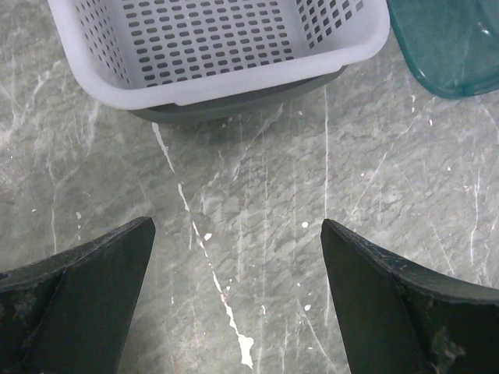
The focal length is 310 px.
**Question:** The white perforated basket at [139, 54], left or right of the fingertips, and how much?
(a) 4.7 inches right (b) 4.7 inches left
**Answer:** (b) 4.7 inches left

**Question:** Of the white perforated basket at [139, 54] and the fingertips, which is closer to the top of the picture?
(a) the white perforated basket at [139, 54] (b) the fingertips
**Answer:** (a) the white perforated basket at [139, 54]

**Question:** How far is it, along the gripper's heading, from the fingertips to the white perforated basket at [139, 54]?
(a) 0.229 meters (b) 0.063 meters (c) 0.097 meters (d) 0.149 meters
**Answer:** (a) 0.229 meters

